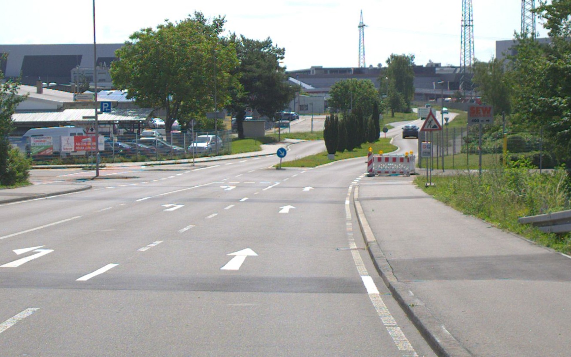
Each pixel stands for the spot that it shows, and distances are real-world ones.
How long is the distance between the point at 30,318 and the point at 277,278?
5.10 metres

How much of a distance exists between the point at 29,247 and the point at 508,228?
8.93 metres

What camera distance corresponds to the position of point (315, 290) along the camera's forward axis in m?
16.8

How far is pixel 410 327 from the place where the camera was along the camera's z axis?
1325 cm

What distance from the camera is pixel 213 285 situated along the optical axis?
56.2 ft

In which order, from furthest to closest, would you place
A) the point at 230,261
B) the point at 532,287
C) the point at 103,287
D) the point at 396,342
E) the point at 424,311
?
the point at 230,261 > the point at 103,287 > the point at 532,287 > the point at 424,311 > the point at 396,342

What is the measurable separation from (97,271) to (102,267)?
46.1 inches

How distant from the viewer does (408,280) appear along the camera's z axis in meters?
17.3

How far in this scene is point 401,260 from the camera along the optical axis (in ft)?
66.0

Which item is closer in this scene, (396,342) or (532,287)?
(396,342)

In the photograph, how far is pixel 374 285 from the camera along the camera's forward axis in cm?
1745

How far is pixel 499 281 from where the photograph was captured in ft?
54.6

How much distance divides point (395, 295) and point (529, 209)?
12804 mm

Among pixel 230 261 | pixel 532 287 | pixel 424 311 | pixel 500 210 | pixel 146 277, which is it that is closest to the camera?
pixel 424 311

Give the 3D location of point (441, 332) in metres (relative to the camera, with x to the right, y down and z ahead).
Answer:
(1.28, 1.25, 12.22)

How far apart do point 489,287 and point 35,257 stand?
25.6 feet

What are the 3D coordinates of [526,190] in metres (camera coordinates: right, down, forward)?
(5.13, 0.25, 31.91)

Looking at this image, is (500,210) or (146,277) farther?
(500,210)

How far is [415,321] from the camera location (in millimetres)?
13663

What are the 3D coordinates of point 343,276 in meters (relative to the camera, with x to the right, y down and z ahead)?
(0.73, 1.22, 18.79)

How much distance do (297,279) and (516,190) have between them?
14.8 meters

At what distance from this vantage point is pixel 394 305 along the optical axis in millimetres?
15196

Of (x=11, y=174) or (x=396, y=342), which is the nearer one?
(x=396, y=342)
